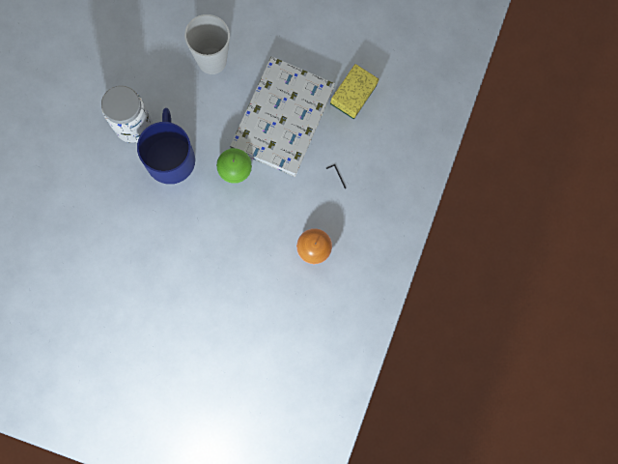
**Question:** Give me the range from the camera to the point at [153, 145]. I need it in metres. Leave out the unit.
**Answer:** 1.37

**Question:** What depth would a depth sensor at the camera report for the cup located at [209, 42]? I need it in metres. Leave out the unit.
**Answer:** 1.39

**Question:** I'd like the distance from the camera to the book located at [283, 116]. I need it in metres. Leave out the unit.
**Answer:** 1.37

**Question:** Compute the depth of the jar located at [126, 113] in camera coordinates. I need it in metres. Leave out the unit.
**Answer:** 1.25

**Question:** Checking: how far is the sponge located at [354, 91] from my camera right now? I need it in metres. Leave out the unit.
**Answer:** 1.38

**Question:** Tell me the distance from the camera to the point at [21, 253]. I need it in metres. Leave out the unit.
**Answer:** 1.33

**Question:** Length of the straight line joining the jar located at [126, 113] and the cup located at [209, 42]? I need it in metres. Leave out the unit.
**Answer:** 0.24

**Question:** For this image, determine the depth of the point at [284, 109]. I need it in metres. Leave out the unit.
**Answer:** 1.37

